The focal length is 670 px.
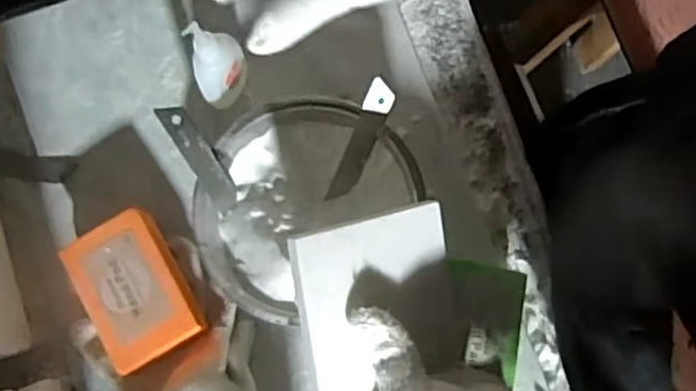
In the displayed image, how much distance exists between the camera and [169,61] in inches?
19.58

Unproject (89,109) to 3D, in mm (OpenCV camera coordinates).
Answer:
(-188, -63, 490)

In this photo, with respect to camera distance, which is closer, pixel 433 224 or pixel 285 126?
pixel 433 224

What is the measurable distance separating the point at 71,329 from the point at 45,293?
1.44 inches

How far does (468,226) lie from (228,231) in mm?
169

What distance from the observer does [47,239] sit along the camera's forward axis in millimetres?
474

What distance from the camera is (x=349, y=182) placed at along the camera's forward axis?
0.456 meters

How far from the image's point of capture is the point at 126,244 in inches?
17.23

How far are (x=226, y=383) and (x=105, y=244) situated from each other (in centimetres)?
11.9

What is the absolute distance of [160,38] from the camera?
1.639ft

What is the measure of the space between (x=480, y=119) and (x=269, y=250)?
7.40 inches

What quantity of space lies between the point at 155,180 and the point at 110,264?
0.250ft

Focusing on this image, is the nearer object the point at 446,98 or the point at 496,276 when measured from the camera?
the point at 496,276

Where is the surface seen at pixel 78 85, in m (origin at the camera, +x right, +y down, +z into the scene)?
(-0.198, -0.081, 0.494)

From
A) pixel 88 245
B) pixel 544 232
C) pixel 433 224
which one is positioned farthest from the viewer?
pixel 544 232

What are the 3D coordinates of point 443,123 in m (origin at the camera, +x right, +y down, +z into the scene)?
(0.071, -0.054, 0.494)

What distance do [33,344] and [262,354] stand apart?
15.8 cm

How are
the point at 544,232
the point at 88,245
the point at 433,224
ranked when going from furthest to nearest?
the point at 544,232 → the point at 88,245 → the point at 433,224

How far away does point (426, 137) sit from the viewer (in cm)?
48.8

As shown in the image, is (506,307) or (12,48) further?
(12,48)

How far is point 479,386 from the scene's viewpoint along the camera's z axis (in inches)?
14.61

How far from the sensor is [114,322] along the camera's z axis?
42.8 centimetres

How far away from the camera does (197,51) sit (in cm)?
42.1
